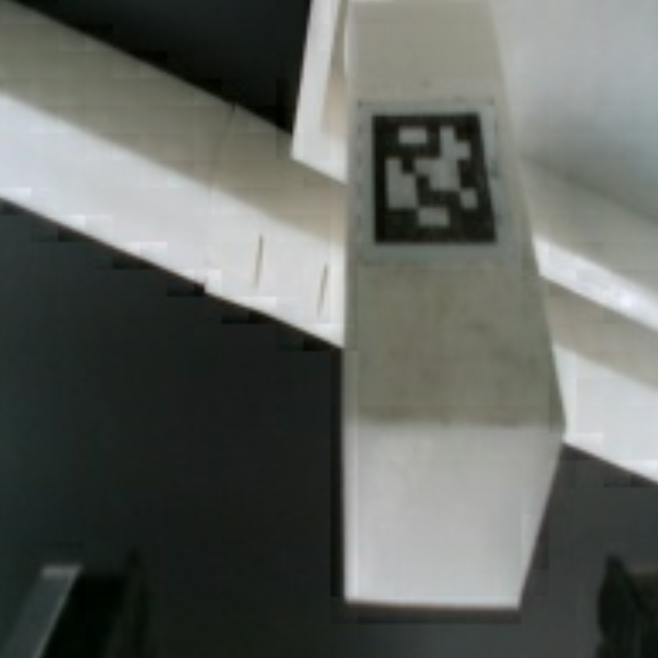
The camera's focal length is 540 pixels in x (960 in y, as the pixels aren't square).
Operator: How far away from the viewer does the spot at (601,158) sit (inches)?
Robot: 6.8
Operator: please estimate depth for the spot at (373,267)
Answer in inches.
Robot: 3.5
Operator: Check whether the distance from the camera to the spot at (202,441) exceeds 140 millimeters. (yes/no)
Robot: Yes
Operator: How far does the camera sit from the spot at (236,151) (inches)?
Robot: 6.6
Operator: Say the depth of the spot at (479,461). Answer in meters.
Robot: 0.078
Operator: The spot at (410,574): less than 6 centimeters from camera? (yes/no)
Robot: No
